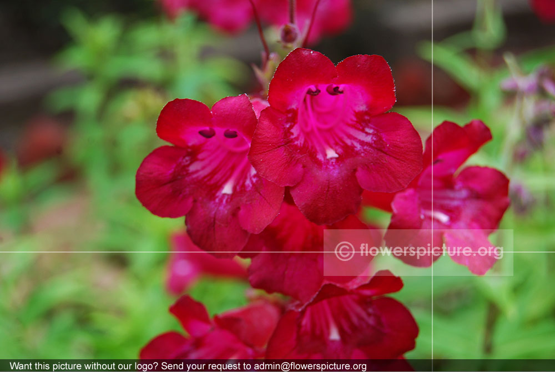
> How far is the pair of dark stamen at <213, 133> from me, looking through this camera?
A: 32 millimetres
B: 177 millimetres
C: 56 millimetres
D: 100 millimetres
B
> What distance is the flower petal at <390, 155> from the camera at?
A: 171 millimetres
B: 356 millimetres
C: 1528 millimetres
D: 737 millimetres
A
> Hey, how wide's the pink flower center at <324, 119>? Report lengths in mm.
18 millimetres
